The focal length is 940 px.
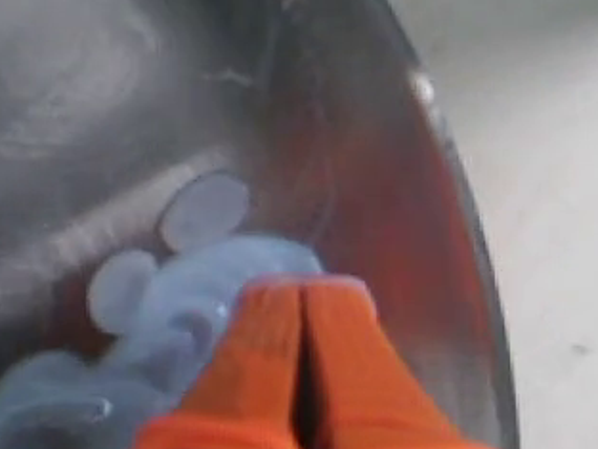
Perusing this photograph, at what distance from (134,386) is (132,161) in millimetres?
29

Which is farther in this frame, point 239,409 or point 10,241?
point 10,241

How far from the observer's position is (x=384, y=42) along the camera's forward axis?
131mm

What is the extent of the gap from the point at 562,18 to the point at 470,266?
0.044 m

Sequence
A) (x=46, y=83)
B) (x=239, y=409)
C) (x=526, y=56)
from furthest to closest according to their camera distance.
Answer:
1. (x=526, y=56)
2. (x=46, y=83)
3. (x=239, y=409)

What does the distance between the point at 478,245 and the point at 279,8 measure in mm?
46

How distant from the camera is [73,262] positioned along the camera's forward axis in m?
0.125

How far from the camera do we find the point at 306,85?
129 mm

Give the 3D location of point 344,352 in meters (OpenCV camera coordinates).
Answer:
(0.005, 0.013, 0.099)

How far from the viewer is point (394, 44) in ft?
0.433

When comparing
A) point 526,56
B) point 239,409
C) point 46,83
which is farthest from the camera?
point 526,56

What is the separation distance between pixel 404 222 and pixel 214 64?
3.5 cm

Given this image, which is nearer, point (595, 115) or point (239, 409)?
point (239, 409)

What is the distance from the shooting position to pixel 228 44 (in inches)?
4.96

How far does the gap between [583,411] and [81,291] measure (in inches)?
3.34

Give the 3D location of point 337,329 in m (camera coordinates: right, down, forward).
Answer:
(0.004, 0.011, 0.105)

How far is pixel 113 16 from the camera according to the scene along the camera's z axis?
0.122m

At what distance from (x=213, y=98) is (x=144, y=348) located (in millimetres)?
35

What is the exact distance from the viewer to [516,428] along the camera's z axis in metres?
0.145

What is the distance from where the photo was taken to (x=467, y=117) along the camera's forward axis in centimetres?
14.4

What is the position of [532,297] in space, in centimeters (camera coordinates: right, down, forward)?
(3.7, 1.1, 15.3)

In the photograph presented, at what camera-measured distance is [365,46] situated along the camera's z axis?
13.0 cm

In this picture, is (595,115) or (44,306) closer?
(44,306)
